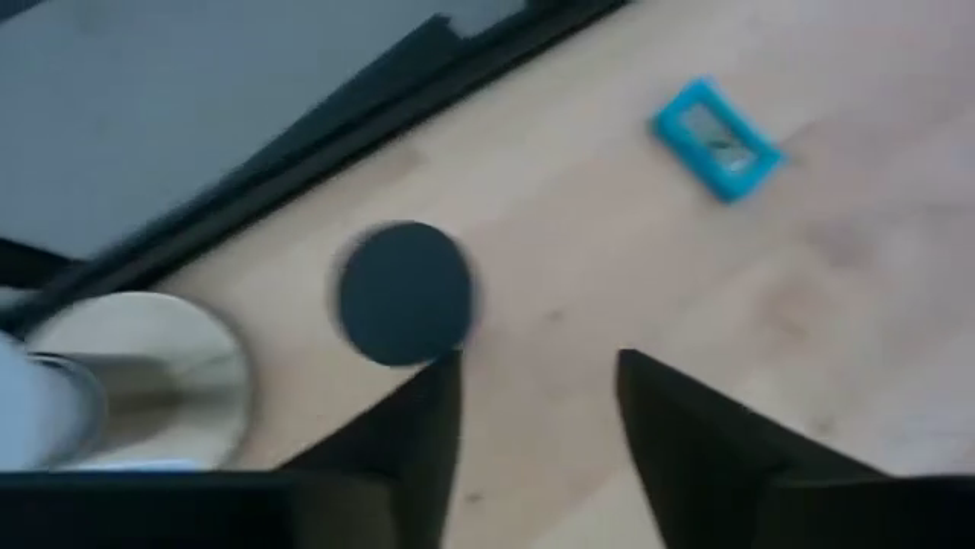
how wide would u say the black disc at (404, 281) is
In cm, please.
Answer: approx. 4.0 cm
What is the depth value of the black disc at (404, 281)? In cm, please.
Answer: approx. 14.9 cm
